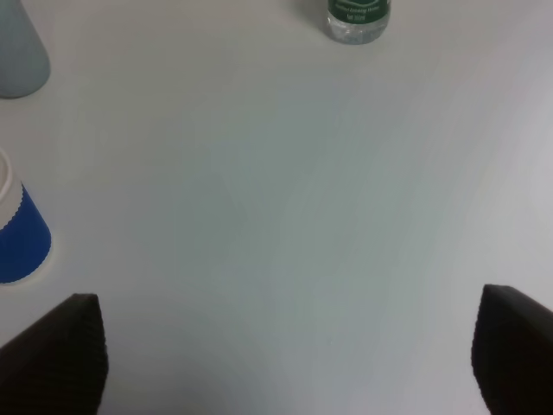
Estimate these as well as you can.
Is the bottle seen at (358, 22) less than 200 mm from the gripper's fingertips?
Nope.
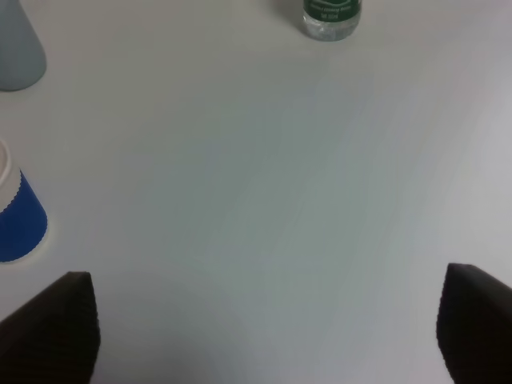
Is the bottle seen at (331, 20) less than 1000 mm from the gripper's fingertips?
Yep.
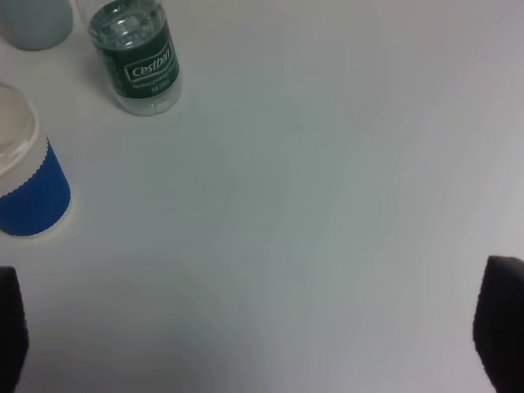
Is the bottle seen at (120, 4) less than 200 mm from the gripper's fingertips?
Nope.
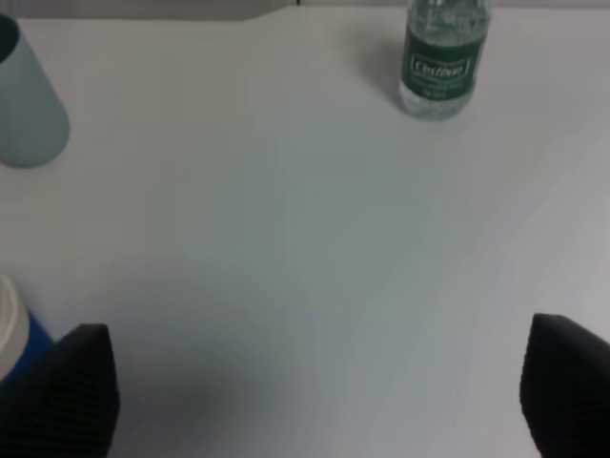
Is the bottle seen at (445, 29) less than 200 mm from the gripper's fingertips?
Nope.
